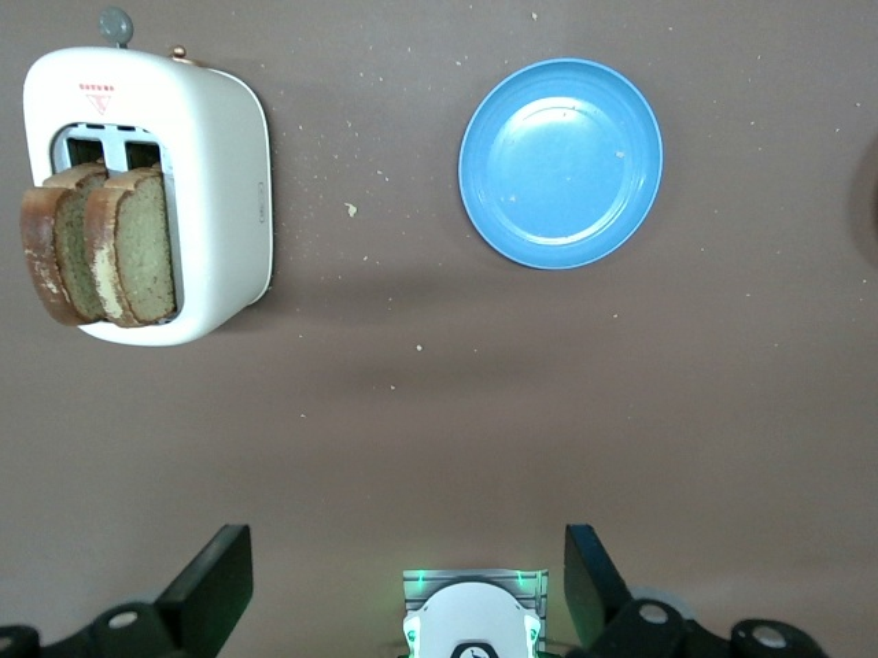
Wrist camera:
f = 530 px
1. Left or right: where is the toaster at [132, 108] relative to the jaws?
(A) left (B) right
(A)
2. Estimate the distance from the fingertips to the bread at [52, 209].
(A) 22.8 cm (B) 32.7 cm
(B)
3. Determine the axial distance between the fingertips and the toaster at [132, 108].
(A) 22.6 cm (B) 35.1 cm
(A)
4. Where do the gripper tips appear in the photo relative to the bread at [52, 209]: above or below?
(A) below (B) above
(A)
